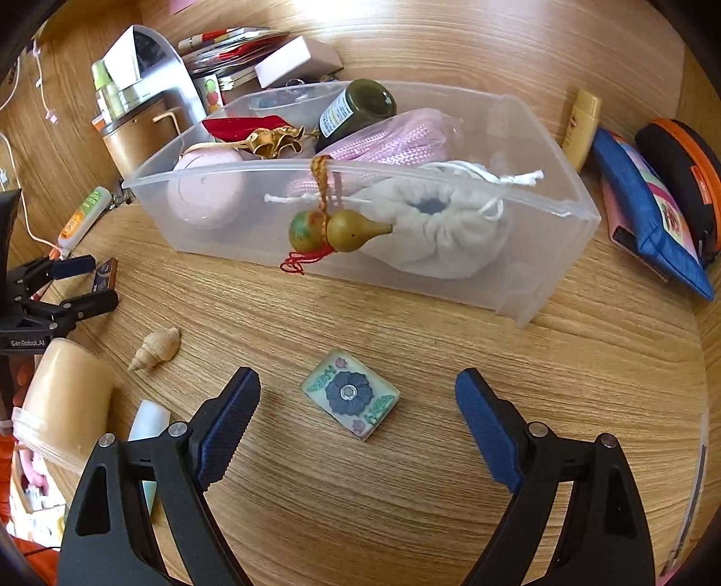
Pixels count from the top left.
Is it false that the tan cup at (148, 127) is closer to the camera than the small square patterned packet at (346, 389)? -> yes
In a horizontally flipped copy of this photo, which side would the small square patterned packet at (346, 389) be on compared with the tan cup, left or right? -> left
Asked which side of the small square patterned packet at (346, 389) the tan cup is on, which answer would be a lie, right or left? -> right
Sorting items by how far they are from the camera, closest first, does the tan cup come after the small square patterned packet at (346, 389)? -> yes
